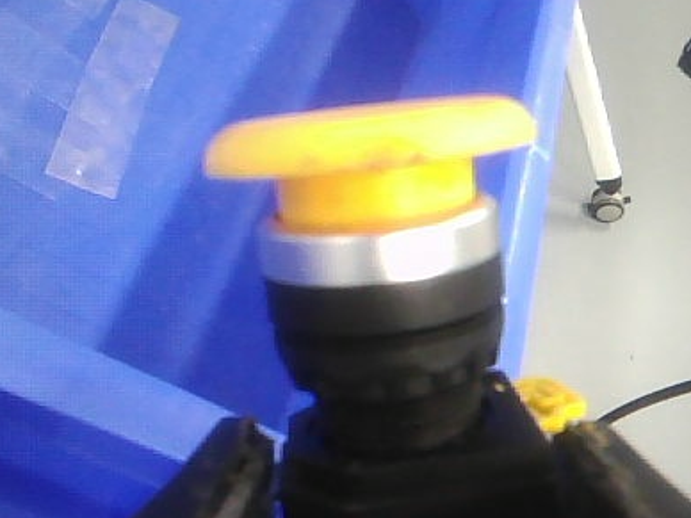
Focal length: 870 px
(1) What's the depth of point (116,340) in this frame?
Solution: I'd estimate 36.5 centimeters.
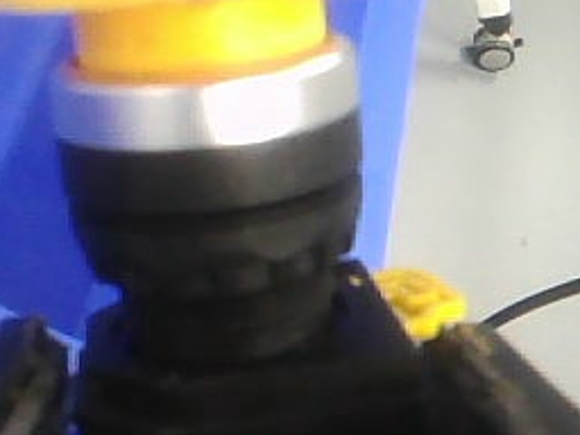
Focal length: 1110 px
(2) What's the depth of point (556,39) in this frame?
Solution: I'd estimate 171.0 centimeters.
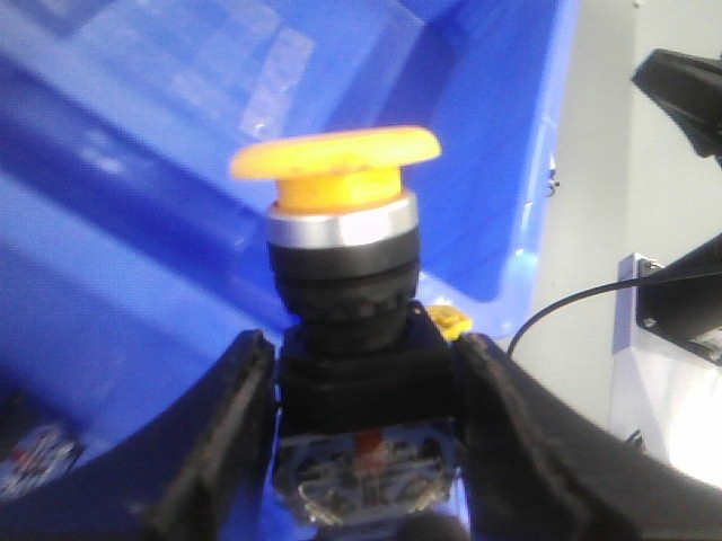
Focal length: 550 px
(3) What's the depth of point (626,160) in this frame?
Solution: I'd estimate 182.2 centimeters.
